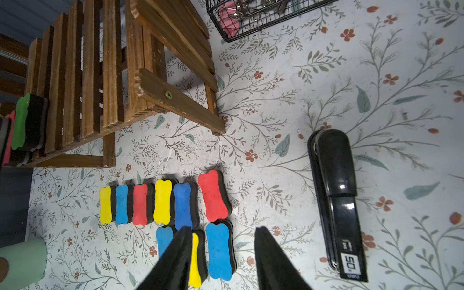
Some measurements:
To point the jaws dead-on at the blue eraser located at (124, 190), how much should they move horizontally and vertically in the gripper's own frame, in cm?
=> left: 21.0 centimeters; down: 14.9 centimeters
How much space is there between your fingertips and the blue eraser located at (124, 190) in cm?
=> 32.5 centimeters
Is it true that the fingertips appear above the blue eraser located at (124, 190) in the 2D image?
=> no
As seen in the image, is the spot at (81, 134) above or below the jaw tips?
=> above
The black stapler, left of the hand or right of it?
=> right
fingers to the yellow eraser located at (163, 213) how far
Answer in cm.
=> 23.5 centimeters
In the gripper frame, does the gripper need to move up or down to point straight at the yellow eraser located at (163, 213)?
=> down
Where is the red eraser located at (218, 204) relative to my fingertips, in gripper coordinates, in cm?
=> left: 1.1 centimeters; down: 10.5 centimeters; forward: 12.2 centimeters
